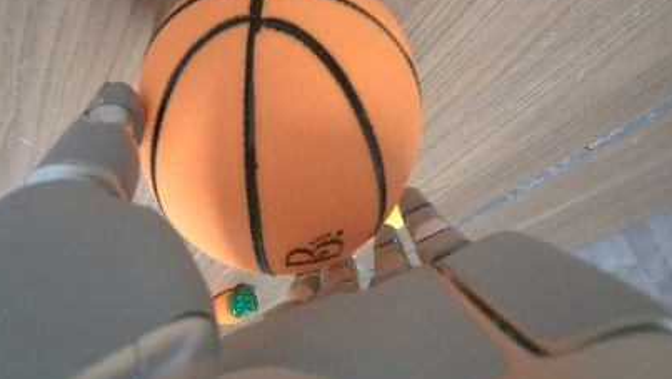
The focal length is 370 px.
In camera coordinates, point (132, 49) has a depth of 17.5 cm.
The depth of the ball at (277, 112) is 9.9 cm.
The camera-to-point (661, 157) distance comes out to 40.5 cm.
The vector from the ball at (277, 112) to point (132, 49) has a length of 12.4 cm.
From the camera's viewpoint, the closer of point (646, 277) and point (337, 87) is point (337, 87).
